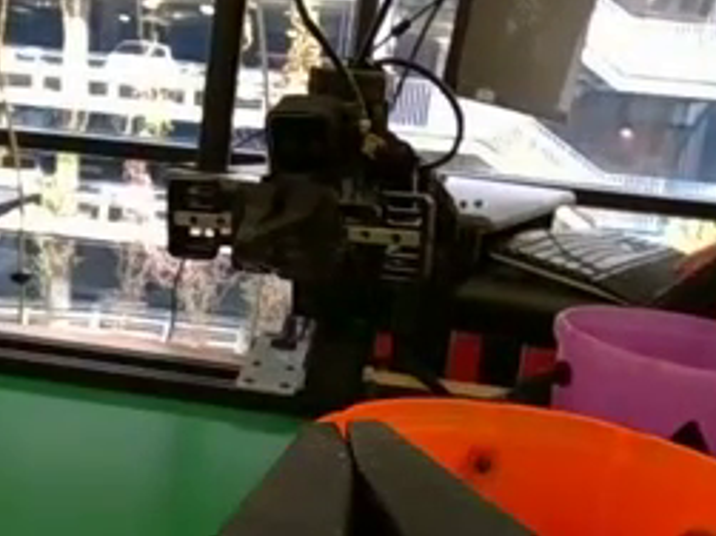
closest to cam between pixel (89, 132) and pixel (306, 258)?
pixel (306, 258)

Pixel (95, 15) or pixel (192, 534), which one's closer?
pixel (192, 534)

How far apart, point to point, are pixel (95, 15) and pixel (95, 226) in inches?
about 30.8 inches

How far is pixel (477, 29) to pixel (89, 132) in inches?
about 102.3 inches

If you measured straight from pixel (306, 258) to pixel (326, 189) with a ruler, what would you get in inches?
about 1.8 inches

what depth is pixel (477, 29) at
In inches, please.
about 42.4 inches

